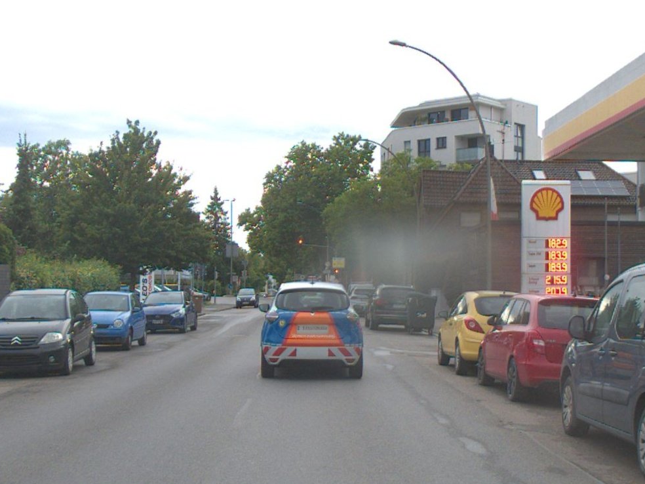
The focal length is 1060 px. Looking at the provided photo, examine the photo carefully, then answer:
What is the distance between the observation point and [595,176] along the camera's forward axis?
65353 millimetres

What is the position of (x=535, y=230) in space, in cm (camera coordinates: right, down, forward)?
(752, -38, 3736)

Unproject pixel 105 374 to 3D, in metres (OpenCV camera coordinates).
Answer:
(-3.94, 2.29, 19.14)

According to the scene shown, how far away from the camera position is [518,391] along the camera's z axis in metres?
14.4

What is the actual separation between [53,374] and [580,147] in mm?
16393

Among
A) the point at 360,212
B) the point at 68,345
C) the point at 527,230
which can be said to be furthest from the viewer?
the point at 360,212

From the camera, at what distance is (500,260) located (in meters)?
40.2

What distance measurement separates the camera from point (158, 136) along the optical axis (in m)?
53.6

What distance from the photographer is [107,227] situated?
49830 mm

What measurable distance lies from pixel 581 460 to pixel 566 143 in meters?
19.4

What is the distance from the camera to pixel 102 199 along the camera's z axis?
176 feet

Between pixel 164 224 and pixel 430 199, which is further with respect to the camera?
pixel 430 199

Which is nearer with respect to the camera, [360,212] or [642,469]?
[642,469]

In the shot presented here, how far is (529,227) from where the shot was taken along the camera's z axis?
123 feet

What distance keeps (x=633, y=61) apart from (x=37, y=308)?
13253 mm

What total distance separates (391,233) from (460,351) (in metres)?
52.7

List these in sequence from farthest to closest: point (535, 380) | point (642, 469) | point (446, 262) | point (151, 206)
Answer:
point (446, 262), point (151, 206), point (535, 380), point (642, 469)

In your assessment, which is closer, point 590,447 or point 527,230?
point 590,447

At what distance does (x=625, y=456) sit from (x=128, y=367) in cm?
1311

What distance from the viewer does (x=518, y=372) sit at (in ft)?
47.5

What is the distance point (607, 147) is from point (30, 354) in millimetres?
17359

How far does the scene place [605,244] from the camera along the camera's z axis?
4028 centimetres

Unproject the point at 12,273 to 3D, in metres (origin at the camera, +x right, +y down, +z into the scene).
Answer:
(-8.30, 0.82, 28.37)
